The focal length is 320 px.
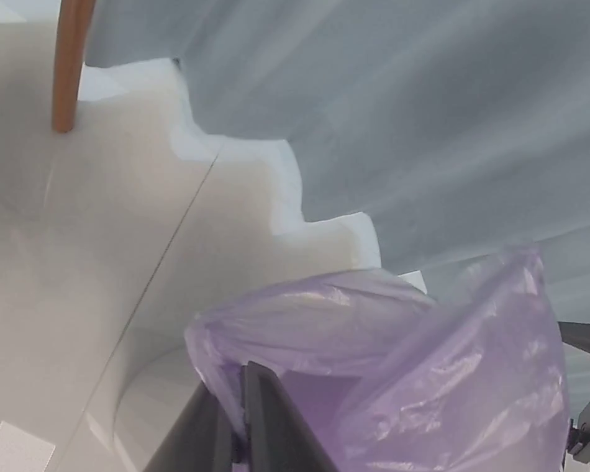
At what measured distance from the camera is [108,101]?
13.85 inches

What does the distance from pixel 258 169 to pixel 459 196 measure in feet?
1.046

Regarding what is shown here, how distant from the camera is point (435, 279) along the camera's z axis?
2.190 ft

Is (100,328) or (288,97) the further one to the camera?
(288,97)

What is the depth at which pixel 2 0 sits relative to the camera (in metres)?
0.252

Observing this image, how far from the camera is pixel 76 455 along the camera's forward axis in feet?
0.782

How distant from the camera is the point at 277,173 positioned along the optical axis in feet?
1.718

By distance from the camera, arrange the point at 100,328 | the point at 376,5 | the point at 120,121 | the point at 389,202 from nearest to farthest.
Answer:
the point at 376,5
the point at 100,328
the point at 120,121
the point at 389,202

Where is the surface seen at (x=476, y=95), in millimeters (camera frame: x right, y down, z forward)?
(195, -140, 303)

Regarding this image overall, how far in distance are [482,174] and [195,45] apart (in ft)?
1.474

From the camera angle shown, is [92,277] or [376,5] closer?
[376,5]

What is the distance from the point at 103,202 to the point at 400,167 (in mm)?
348

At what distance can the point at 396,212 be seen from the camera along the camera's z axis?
56.5cm

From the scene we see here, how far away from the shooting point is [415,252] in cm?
54.5

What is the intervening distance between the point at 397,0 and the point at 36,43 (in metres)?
0.441

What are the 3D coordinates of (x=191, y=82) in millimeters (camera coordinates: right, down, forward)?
(-131, -202, 377)

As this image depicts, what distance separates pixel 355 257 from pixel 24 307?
0.520 meters

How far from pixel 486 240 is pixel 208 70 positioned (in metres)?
0.456

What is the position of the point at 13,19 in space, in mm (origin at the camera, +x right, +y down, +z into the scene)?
(-370, -292, 269)

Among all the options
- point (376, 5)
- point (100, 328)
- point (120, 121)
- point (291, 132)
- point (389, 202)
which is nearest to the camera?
point (376, 5)

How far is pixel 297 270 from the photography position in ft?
1.634

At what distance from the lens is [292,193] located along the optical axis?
0.522m

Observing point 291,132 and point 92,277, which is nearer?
point 92,277
